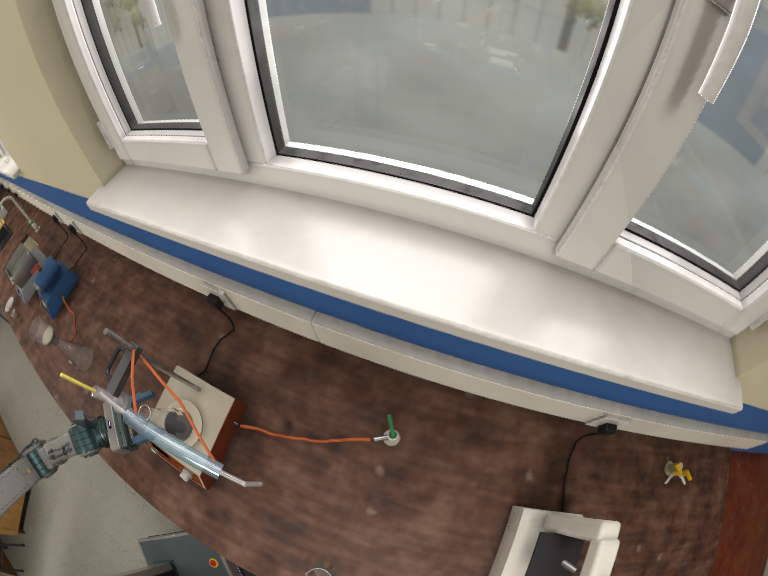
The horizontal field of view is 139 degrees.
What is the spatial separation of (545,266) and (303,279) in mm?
344

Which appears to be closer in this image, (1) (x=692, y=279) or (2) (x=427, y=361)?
(1) (x=692, y=279)

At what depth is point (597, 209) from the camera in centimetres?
29.5

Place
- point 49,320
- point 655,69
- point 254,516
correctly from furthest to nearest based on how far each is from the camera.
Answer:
point 49,320
point 254,516
point 655,69

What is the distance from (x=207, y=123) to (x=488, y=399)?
82.9 centimetres

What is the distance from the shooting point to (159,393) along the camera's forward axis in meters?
0.706

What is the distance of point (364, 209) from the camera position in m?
0.470

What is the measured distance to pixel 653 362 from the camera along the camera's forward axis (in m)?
0.336

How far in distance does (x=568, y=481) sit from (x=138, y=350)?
0.995 m

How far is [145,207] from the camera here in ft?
1.600

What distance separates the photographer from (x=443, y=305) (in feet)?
1.263

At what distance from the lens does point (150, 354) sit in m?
0.765

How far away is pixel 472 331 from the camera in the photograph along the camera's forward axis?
369mm

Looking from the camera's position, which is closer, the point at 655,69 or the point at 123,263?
the point at 655,69

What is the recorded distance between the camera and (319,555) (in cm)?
52.5

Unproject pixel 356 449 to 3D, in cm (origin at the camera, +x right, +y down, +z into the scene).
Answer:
(-6.4, 37.6, 66.9)

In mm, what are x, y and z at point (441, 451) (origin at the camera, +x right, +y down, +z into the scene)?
(135, 385, 667)

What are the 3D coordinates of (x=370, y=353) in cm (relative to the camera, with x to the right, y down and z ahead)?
(-2.8, 13.8, 65.4)

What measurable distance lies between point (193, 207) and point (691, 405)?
1.110 m

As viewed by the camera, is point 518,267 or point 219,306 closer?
point 518,267

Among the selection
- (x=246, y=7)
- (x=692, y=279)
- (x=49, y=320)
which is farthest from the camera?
(x=49, y=320)

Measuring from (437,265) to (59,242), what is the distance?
1898 millimetres

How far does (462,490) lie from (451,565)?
194 mm
